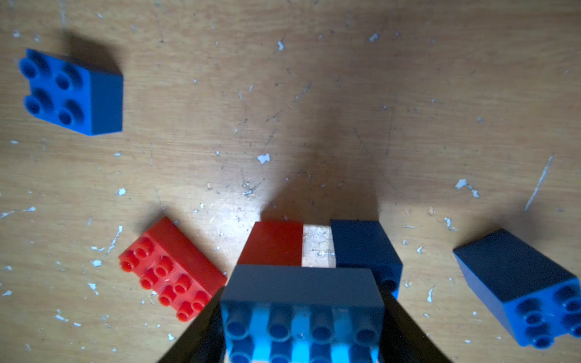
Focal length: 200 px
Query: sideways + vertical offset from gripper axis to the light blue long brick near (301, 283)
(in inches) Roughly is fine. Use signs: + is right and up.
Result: [0, 1]
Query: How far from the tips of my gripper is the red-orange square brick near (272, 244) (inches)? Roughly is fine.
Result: 1
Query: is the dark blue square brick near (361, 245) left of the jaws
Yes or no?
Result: No
